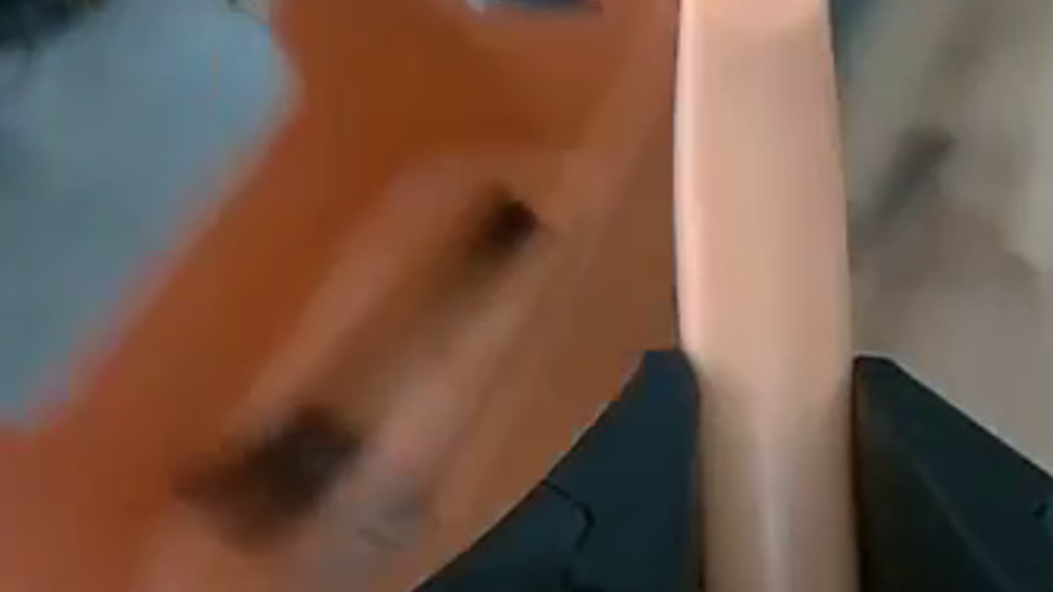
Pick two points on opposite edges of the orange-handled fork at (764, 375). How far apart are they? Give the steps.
True size ~ 1.5 cm
Endpoints: (699, 379), (849, 372)
Size in pixels = sqrt((849 - 699)**2 + (379 - 372)**2) = 150 px
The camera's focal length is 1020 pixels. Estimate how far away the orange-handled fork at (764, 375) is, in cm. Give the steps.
Distance from the camera = focal length * true size / size in pixels = 1020 * 1.5 / 150 = 10.2 cm
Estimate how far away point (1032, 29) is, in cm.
46.2
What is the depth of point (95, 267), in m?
1.829
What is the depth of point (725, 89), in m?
0.111
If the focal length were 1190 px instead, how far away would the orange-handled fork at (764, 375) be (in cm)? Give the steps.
Distance from the camera = focal length * true size / size in pixels = 1190 * 1.5 / 150 = 11.9 cm
